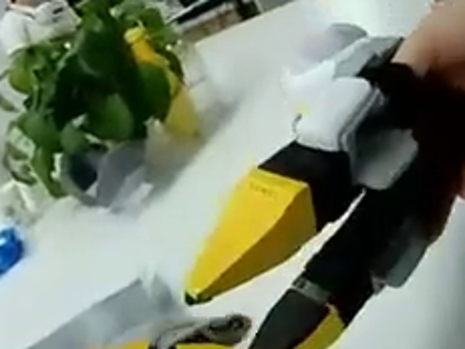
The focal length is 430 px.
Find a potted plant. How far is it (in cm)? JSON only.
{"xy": [83, 93], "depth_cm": 64.4}
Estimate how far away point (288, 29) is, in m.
1.185
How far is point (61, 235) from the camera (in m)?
0.637
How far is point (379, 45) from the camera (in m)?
0.191
